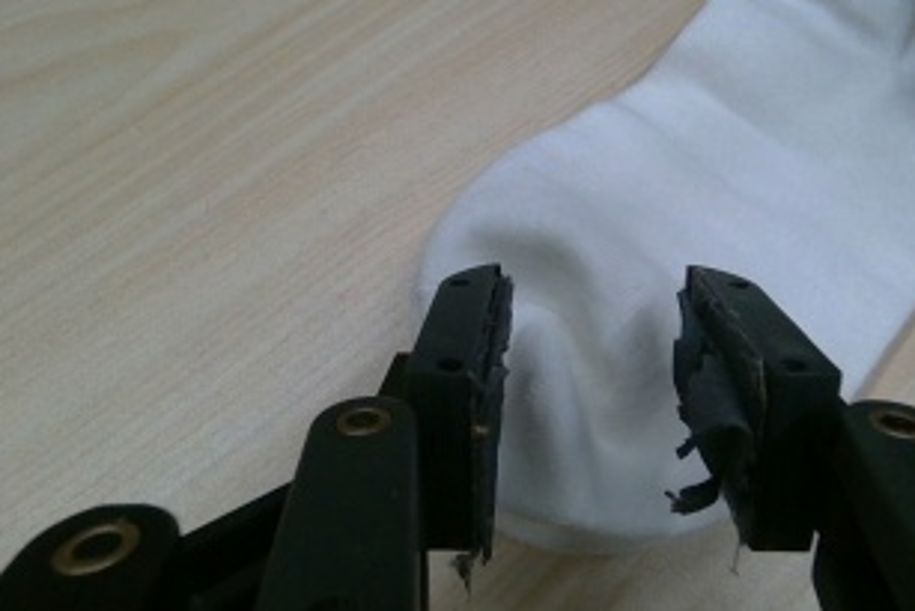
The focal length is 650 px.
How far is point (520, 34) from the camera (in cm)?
17.1
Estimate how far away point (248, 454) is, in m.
0.118
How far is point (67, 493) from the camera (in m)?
0.114
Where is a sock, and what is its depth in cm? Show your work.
Position in the image: (806, 156)
Endpoints: (618, 97), (866, 375)
Span in pixels = sqrt((866 - 618)^2 + (375 - 97)^2) = 373 px
Physical span: about 8.0 cm
Distance from the camera = focal length * physical span / span in pixels = 650 * 8.0 / 373 = 13.9 cm
